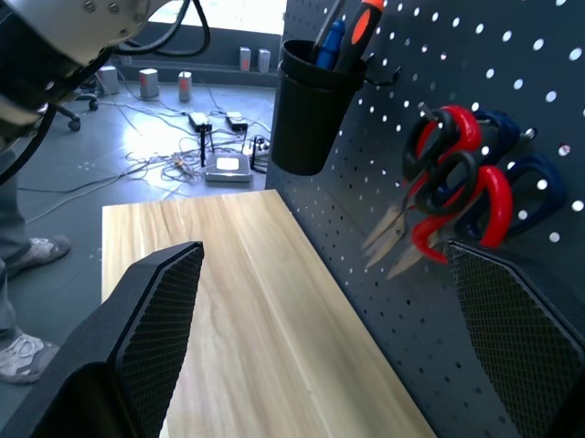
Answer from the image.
Q1. Pick the nearer of point (481, 58) and point (115, 372).
A1. Point (115, 372).

Q2. Depth comparison between point (72, 340) and point (352, 209): which is farther?
A2. Point (352, 209).

Q3. Check which of point (467, 223) and point (45, 15) is farther from the camera.
A3. Point (467, 223).

Q4. How far does the camera sit from point (350, 143)?
A4. 0.407 m.

Q5. What's the distance between point (72, 340) and point (350, 143)?
A5. 0.377 m.

Q6. Straight-line distance, point (45, 15) to point (481, 58)?
A6. 0.267 m.

